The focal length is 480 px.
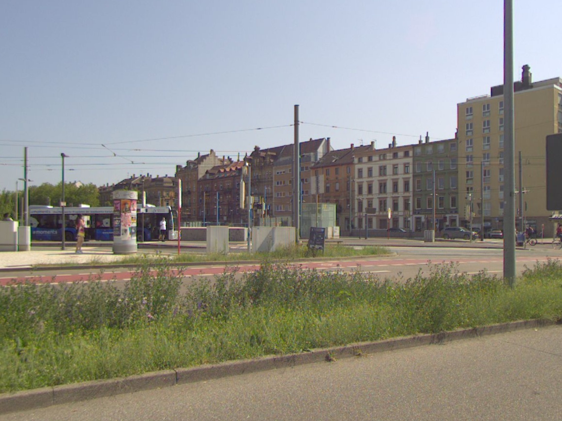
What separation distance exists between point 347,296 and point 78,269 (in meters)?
10.8

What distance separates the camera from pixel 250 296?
22.3 feet

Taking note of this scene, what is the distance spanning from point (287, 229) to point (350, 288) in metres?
13.6

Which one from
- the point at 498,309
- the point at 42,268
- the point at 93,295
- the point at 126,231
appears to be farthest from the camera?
the point at 126,231

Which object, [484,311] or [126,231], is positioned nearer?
[484,311]

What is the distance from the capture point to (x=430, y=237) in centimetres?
4937

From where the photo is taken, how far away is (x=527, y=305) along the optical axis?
6.99m

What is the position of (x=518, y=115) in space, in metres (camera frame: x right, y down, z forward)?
(38.36, -14.81, 77.62)

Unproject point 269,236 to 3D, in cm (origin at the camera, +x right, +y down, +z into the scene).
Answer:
(-48, 106, 2028)

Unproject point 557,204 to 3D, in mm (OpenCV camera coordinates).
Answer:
(5923, -121, 10275)

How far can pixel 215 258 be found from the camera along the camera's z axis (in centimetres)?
1731

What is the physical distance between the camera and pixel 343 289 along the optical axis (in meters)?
7.14

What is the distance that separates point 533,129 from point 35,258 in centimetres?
7725

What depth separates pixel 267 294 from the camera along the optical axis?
6765 millimetres

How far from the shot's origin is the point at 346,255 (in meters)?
19.8

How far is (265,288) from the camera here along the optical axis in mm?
6913

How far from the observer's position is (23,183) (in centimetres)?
3604

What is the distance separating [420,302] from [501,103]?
4632 millimetres

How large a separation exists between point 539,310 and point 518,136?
79.7 meters

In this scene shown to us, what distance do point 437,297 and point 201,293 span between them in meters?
3.21

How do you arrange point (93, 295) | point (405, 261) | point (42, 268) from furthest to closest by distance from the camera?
point (405, 261), point (42, 268), point (93, 295)

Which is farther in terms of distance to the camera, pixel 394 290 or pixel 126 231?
pixel 126 231

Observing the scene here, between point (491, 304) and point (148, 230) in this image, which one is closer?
point (491, 304)
